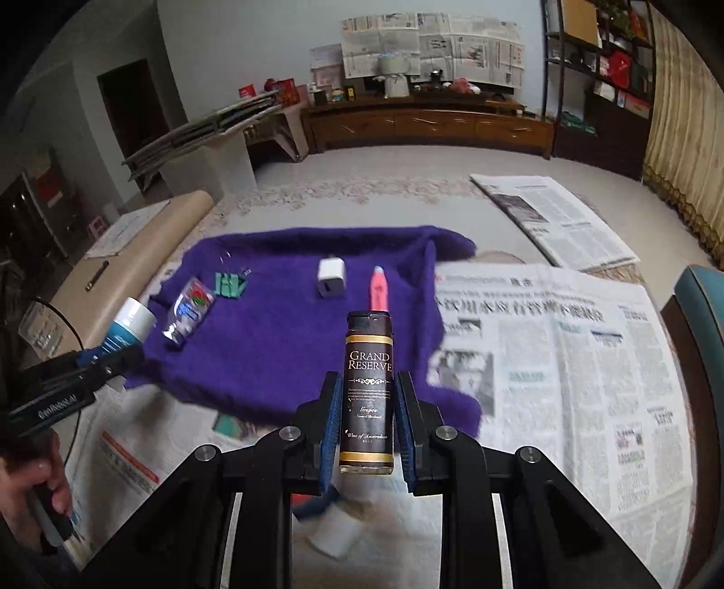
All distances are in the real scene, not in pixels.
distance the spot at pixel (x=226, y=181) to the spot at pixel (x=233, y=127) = 361 mm
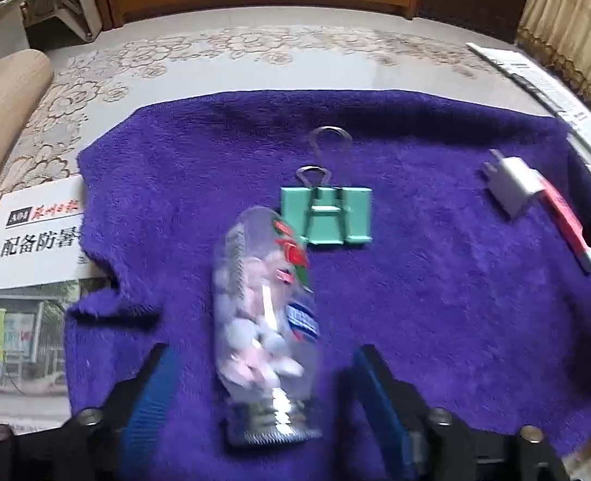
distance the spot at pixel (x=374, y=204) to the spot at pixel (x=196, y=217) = 93 mm
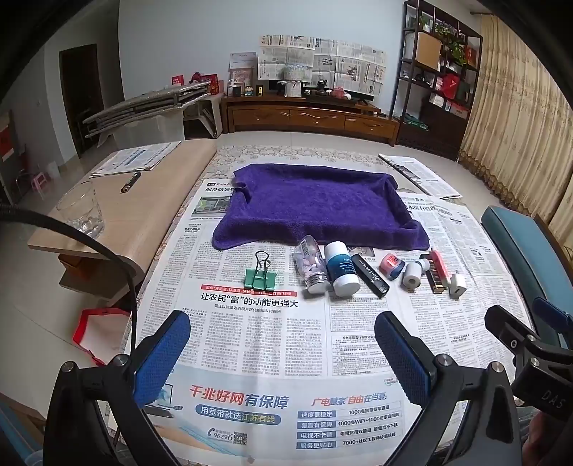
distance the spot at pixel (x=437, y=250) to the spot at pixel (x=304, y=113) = 1993 mm
